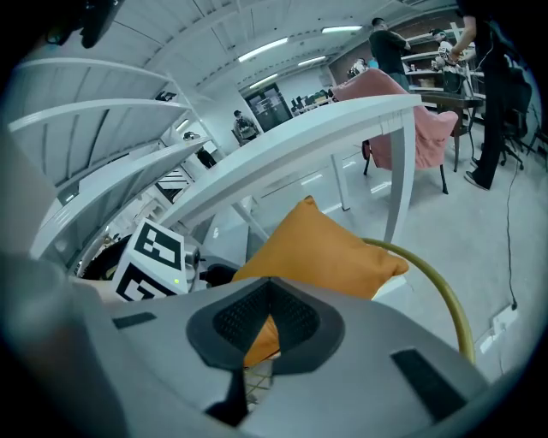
Please determine how far apart the spot at (352, 239) and the spot at (310, 171) are. [millimeters]
1689
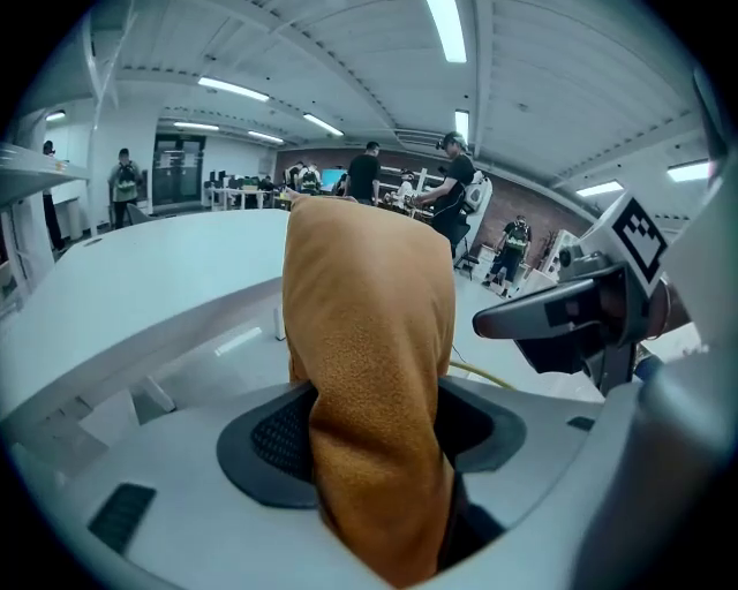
Please determine how far apart the spot at (486, 229) and the spot at (491, 218) are. [millimeters]
319
